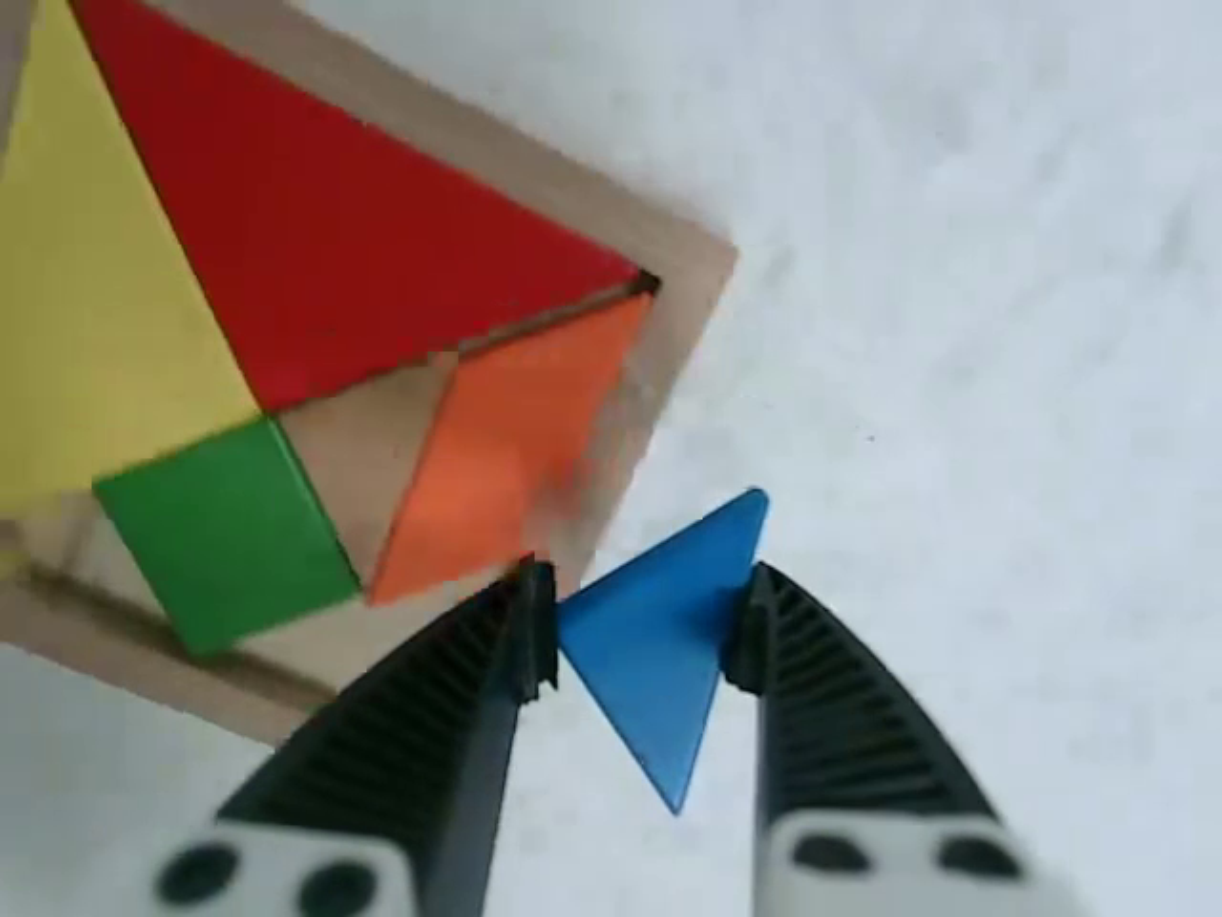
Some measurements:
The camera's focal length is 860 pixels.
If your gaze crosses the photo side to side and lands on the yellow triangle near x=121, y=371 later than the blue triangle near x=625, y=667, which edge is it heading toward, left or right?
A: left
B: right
A
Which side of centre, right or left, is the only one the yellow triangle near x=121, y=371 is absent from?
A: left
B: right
B
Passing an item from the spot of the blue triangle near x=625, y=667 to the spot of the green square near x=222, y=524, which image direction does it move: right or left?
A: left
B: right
A
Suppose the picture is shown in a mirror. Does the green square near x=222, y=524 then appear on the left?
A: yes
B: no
B
